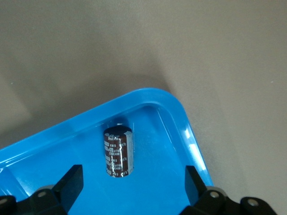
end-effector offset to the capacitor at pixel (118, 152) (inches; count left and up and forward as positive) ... [0.6, 0.8, 0.2]
